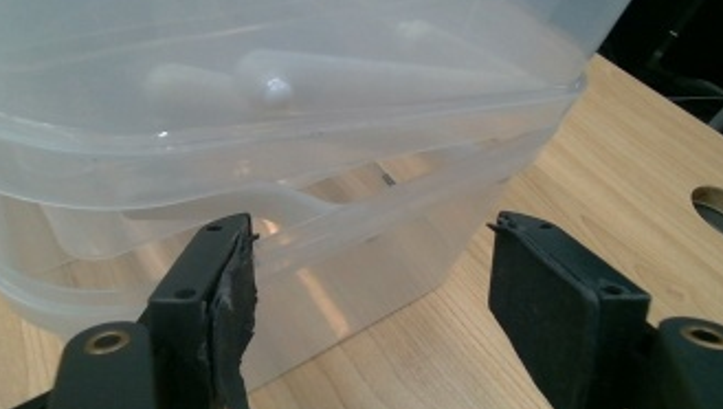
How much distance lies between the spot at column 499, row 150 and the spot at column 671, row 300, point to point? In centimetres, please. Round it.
About 17 centimetres apart.

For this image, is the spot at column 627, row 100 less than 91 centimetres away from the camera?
yes

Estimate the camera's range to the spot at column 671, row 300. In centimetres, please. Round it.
Looks like 26 centimetres.

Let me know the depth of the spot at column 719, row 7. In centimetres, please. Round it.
Approximately 164 centimetres.

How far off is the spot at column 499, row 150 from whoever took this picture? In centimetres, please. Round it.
The depth is 16 centimetres.

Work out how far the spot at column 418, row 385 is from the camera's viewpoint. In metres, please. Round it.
About 0.20 metres.

